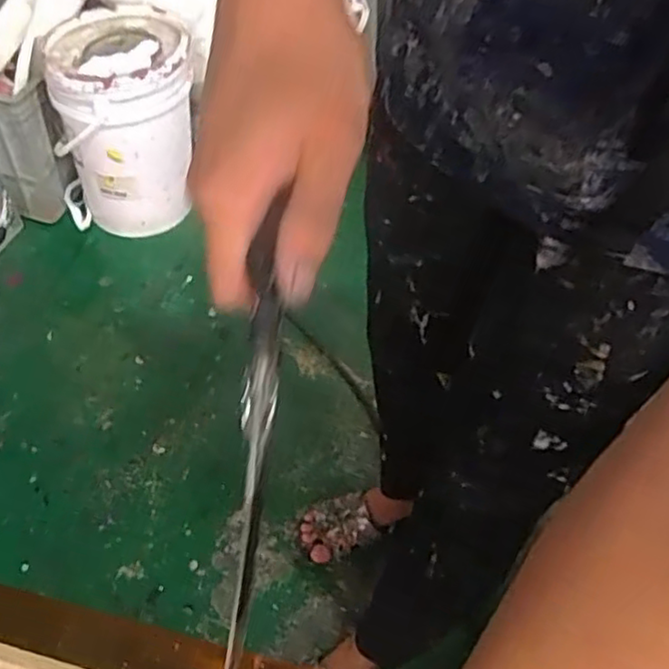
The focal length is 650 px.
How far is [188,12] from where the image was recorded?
1445mm

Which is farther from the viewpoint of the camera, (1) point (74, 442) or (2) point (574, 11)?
(1) point (74, 442)

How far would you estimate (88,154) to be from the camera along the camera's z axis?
1376 millimetres

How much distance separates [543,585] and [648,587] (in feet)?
0.131

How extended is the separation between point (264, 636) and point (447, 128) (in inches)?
32.23

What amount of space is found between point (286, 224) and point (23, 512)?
102.3cm

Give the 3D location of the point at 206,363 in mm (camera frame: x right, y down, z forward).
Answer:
(-275, 69, 1311)

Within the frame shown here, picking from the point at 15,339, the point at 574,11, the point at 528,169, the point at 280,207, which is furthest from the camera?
the point at 15,339

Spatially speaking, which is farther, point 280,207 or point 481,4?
point 481,4

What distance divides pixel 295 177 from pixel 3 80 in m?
1.593

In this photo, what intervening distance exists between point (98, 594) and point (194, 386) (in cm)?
45.4

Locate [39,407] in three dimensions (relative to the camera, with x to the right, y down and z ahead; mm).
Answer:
(-596, 149, 1204)

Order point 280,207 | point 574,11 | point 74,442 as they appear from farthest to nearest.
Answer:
1. point 74,442
2. point 574,11
3. point 280,207

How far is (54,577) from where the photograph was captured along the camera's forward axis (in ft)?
3.187

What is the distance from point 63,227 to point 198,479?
0.790 meters

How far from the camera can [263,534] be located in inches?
42.99

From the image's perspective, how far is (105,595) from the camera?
971 mm

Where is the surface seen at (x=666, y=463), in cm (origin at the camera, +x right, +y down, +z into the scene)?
(7.6, 3.3, 17.1)

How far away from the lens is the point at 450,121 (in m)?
0.474

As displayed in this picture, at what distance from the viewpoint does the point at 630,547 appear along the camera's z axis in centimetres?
17.5

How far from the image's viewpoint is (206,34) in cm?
143.3

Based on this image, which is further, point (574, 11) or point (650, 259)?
point (650, 259)

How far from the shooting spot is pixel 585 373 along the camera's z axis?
0.508m
